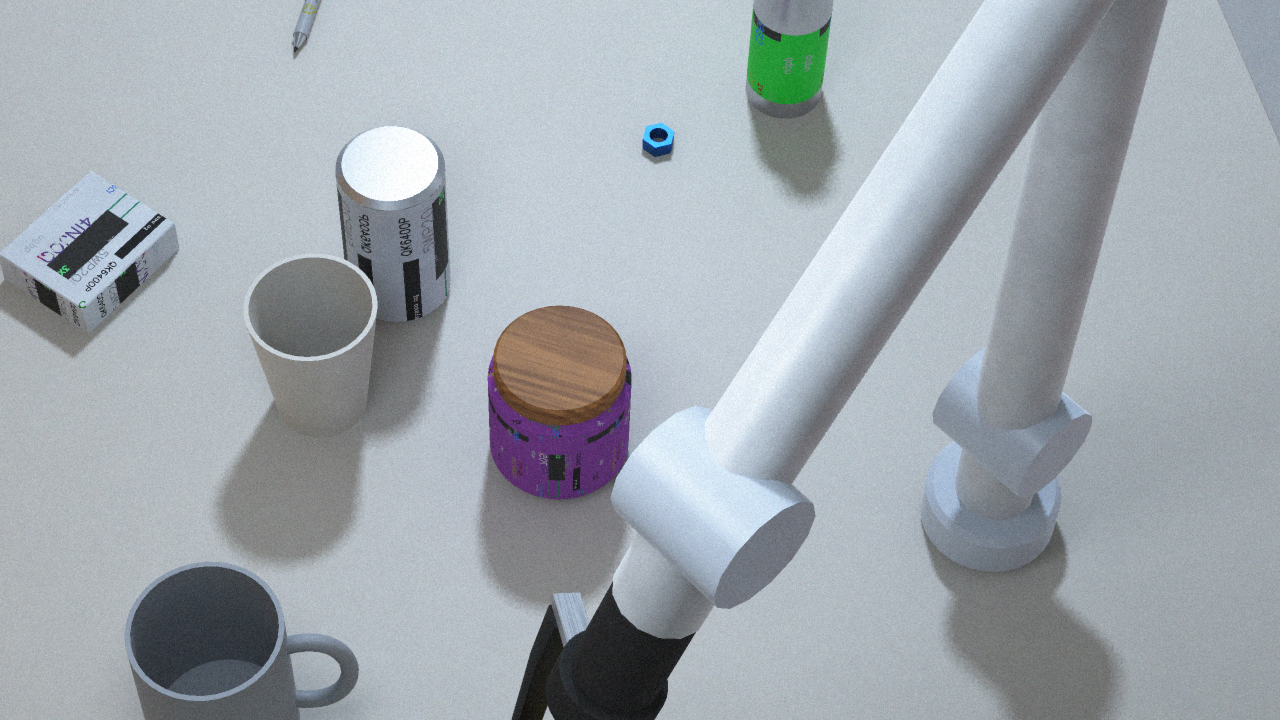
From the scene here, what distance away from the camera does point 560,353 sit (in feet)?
5.030

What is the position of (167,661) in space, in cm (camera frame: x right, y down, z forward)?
(-26.7, 17.0, 148.2)

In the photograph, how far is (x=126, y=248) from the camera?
1652 millimetres

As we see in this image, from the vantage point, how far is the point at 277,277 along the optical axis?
156.4cm

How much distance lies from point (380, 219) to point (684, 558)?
1.619 feet

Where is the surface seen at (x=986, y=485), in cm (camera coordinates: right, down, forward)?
(20.1, 7.3, 152.0)

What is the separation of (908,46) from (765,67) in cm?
12.9

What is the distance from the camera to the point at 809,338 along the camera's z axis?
1130 mm

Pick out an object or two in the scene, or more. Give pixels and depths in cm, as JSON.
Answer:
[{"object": "nut", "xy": [658, 133], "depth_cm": 174.8}, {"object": "box", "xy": [89, 251], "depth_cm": 165.0}]

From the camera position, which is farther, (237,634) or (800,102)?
(800,102)

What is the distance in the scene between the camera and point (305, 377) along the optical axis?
1.538 m

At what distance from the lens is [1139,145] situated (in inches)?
69.31

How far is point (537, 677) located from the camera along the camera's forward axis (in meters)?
1.333

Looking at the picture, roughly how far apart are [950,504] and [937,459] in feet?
0.108

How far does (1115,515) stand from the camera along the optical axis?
1591 millimetres

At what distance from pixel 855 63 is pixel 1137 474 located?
0.367m

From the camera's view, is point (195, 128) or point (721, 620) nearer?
point (721, 620)

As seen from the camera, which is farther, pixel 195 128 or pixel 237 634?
pixel 195 128
